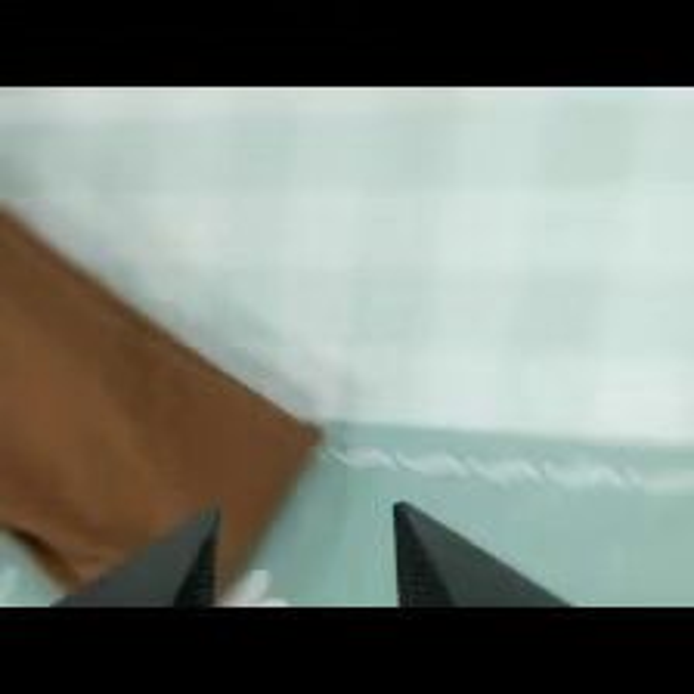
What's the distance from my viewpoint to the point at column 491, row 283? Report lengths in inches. I'd say 13.1 inches.
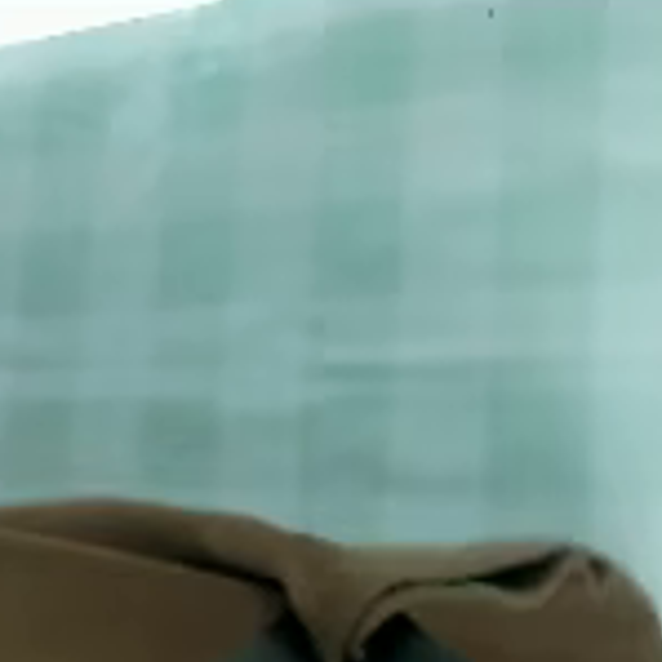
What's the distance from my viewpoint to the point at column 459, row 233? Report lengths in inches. I'd say 16.4 inches.
